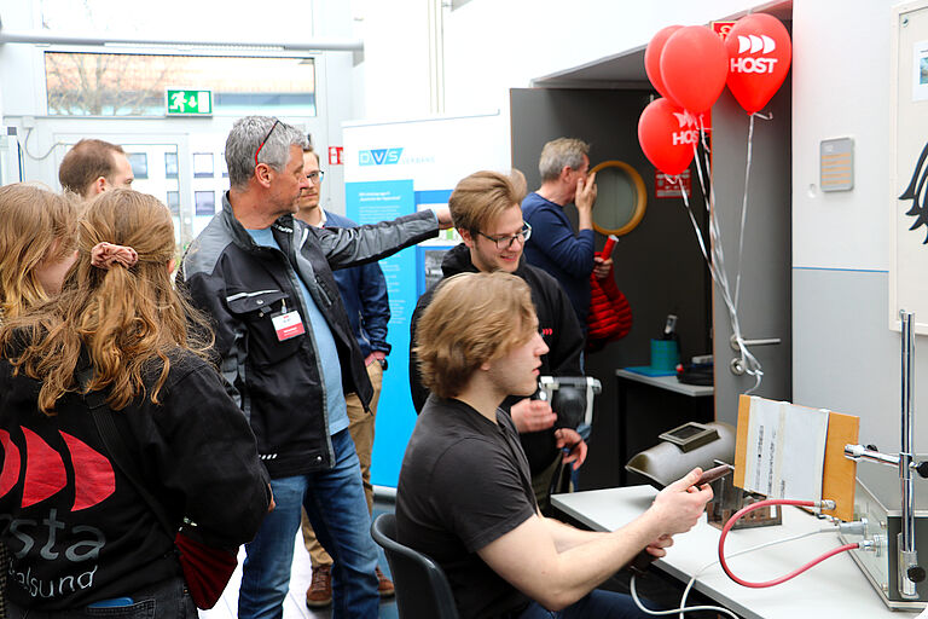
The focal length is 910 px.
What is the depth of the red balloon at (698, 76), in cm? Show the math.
Edges: (694, 25), (694, 116)
True span ≈ 27.5 cm
Span in pixels = 116 - 25 = 91 px
Distance from the camera = focal length * true span / span in pixels = 910 * 27.5 / 91 = 275.0 cm
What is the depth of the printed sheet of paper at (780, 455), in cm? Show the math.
Edges: (787, 402), (778, 499)
True span ≈ 18.7 cm
Span in pixels = sqrt((787 - 778)^2 + (499 - 402)^2) = 97 px
Distance from the camera = focal length * true span / span in pixels = 910 * 18.7 / 97 = 175.4 cm
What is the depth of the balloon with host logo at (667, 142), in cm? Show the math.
Edges: (642, 112), (692, 162)
True span ≈ 24.2 cm
Span in pixels = sqrt((692 - 642)^2 + (162 - 112)^2) = 71 px
Distance from the camera = focal length * true span / span in pixels = 910 * 24.2 / 71 = 310.2 cm
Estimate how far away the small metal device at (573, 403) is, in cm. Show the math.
Edges: (537, 391), (601, 391)
True span ≈ 14.9 cm
Span in pixels = 601 - 537 = 64 px
Distance from the camera = focal length * true span / span in pixels = 910 * 14.9 / 64 = 211.9 cm
